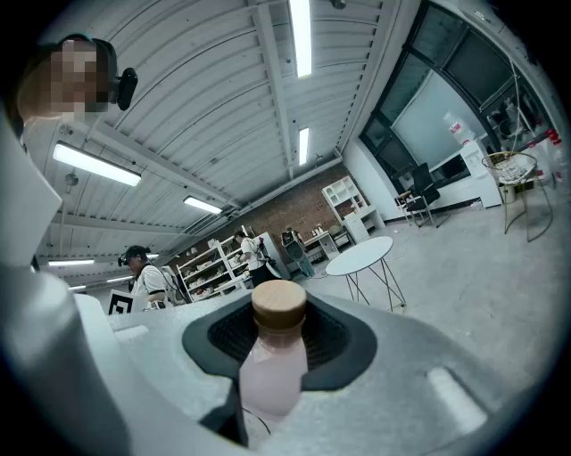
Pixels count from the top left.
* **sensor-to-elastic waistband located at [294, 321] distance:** can't see any elastic waistband
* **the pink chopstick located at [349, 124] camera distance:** no pink chopstick in view
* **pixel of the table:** [359, 256]
